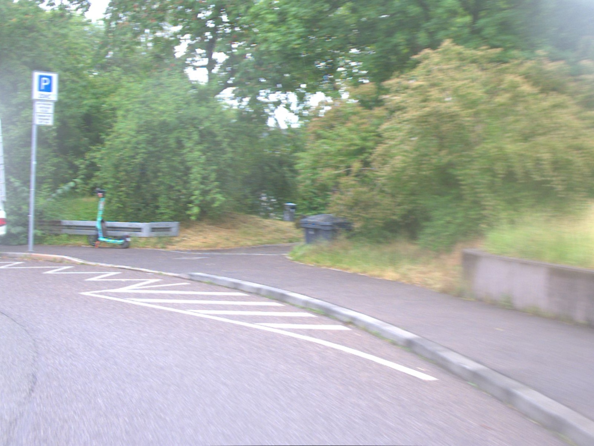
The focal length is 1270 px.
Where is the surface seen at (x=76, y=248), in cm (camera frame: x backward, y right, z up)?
(-2726, -472, -54)

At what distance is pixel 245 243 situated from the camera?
27.6 metres

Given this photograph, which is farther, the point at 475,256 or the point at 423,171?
the point at 423,171

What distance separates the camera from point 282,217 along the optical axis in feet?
119

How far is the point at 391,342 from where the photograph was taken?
483 inches

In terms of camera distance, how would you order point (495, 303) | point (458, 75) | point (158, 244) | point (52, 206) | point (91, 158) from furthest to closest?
point (91, 158) > point (52, 206) > point (158, 244) > point (458, 75) > point (495, 303)

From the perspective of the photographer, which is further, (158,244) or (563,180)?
(158,244)

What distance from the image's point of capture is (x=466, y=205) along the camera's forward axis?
18640 mm

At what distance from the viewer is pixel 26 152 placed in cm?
3101

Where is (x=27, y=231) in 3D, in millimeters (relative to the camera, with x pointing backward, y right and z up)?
(-28446, -6024, -188)

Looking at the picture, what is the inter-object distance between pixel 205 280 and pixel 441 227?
12.4ft

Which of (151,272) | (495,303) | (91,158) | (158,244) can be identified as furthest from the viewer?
(91,158)

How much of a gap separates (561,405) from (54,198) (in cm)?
2295

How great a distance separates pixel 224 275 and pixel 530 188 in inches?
190

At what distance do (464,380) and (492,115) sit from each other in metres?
9.41

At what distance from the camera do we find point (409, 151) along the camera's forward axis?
18.9m

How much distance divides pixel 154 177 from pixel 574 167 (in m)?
12.6

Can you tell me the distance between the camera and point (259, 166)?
118ft

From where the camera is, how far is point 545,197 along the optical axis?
18.4m

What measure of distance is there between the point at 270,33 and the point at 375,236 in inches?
224

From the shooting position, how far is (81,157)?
1246 inches

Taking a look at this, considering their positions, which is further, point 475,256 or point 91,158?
point 91,158

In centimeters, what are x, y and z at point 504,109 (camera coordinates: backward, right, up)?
(-2083, 340, 186)
